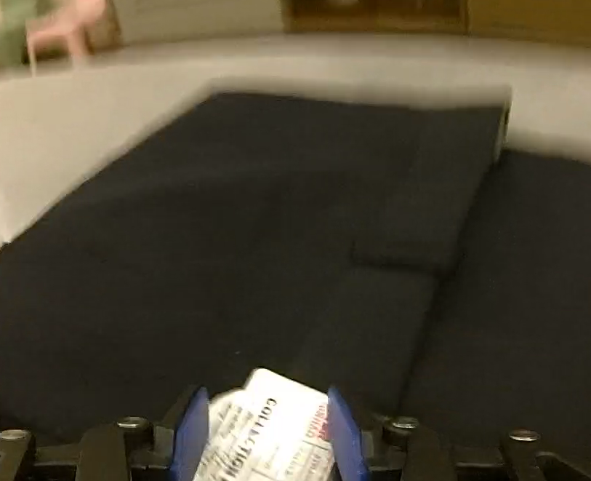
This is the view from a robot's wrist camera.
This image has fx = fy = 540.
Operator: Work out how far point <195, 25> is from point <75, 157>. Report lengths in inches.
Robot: About 54.9 inches.
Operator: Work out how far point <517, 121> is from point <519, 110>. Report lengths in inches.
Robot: About 0.7 inches.
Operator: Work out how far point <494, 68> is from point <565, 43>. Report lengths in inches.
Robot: About 40.6 inches.
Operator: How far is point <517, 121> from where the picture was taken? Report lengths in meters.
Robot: About 0.314 meters.
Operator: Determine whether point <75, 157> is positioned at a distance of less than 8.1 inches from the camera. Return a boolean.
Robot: False
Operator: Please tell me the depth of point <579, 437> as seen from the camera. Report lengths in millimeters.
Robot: About 149 millimeters.
